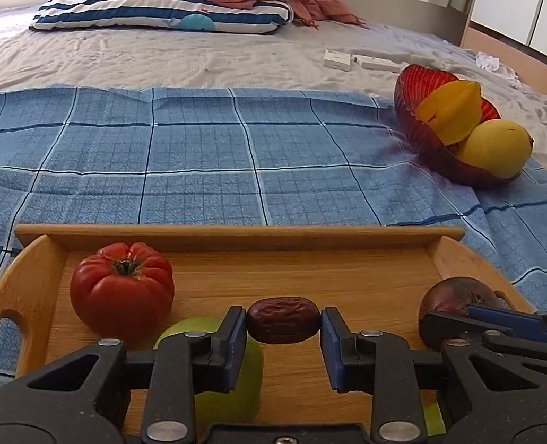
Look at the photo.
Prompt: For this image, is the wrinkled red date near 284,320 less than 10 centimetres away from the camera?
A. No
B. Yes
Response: A

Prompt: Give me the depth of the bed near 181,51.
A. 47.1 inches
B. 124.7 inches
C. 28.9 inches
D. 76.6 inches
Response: C

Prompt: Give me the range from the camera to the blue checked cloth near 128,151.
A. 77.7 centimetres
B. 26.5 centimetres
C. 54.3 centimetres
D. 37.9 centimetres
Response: D

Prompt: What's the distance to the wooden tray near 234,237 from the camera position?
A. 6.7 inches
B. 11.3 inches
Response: B

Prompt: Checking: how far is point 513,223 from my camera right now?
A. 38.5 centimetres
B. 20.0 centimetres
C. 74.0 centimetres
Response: A

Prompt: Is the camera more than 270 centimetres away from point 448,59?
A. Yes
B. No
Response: B

